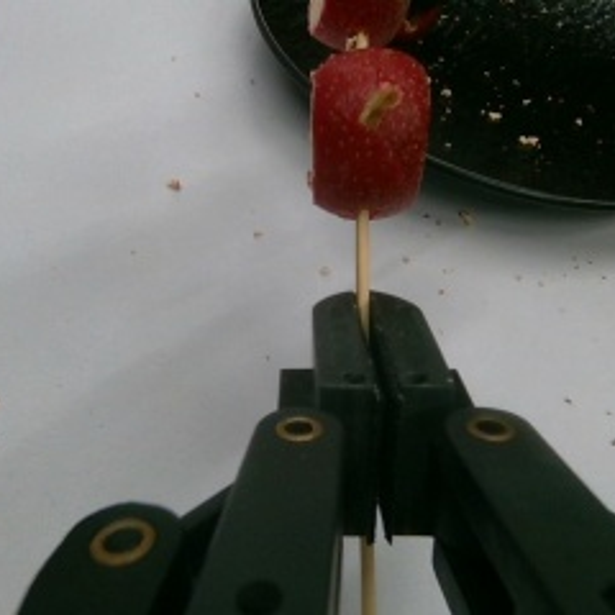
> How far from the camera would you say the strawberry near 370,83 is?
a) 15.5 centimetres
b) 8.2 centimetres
b
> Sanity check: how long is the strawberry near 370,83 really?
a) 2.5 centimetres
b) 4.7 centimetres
a
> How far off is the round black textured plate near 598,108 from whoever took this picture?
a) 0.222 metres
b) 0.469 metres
a
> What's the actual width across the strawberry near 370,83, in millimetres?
18 millimetres
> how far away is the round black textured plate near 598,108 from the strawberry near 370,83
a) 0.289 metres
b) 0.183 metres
b
